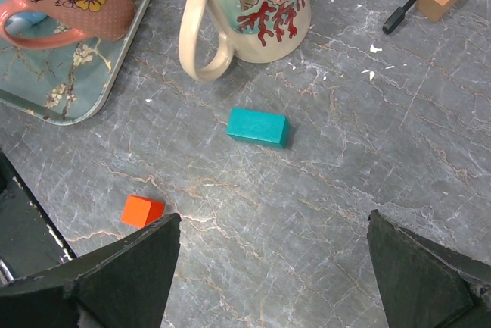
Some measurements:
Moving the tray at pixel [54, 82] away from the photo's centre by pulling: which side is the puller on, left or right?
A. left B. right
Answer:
A.
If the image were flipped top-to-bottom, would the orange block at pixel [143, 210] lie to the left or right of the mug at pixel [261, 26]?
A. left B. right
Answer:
A.
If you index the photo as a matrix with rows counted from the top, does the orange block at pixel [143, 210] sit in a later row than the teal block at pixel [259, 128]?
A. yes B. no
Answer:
A.
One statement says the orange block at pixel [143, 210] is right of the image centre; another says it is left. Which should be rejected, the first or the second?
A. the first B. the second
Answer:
A.
